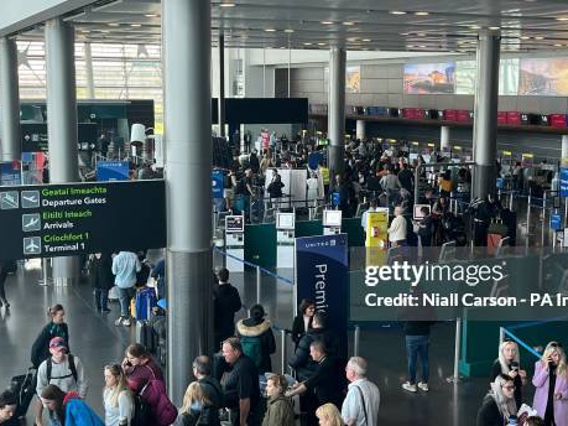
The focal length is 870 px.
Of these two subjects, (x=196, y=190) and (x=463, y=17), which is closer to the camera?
(x=196, y=190)

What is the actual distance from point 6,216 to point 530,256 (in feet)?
26.0

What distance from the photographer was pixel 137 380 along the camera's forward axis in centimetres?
785

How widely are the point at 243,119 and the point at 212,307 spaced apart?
63.9ft

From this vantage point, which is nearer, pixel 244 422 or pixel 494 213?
pixel 244 422

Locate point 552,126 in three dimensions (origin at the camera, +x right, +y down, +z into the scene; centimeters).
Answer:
(922, -295, 2975)

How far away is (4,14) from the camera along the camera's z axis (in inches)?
679

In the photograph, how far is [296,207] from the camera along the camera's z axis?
77.0ft

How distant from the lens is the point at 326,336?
347 inches

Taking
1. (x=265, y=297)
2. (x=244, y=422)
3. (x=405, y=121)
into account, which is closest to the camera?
(x=244, y=422)

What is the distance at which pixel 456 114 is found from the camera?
115ft

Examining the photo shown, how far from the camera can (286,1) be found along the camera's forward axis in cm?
1471

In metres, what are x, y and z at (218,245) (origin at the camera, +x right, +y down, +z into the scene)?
(-1.34, 0.67, 17.73)

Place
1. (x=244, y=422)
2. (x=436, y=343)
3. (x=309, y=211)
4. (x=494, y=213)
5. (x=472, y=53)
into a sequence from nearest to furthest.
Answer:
1. (x=244, y=422)
2. (x=436, y=343)
3. (x=494, y=213)
4. (x=309, y=211)
5. (x=472, y=53)

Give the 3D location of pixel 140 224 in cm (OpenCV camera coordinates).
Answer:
(-162, 13, 974)

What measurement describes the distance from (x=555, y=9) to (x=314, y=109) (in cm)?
3130

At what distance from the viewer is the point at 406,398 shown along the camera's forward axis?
34.2ft

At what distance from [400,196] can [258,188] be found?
153 inches

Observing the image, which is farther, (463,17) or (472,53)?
(472,53)

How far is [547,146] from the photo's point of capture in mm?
31661

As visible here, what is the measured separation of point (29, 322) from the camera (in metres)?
14.0

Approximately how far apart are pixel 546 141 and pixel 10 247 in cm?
2575

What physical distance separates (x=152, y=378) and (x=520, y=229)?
16600mm
